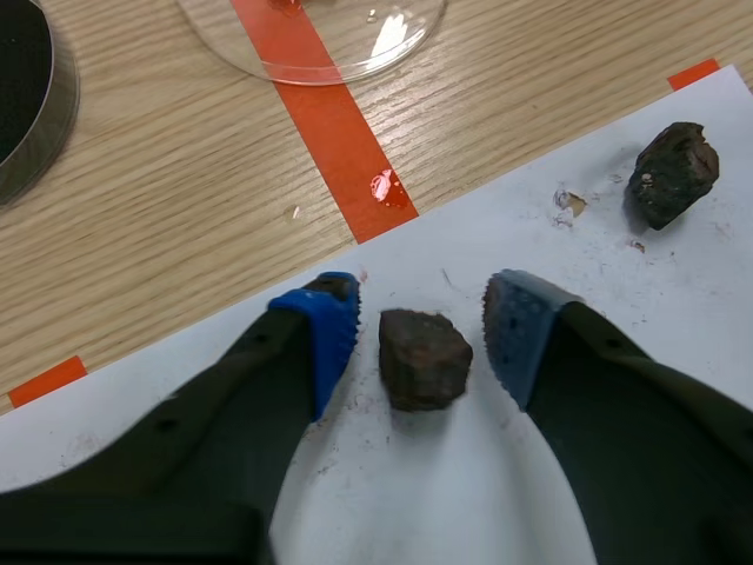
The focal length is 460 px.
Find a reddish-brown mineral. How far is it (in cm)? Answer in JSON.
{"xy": [424, 358], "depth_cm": 12.1}
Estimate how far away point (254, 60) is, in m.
0.14
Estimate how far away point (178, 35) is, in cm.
14.6
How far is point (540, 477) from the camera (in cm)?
12.3
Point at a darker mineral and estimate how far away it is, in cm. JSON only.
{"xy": [671, 174], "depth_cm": 12.5}
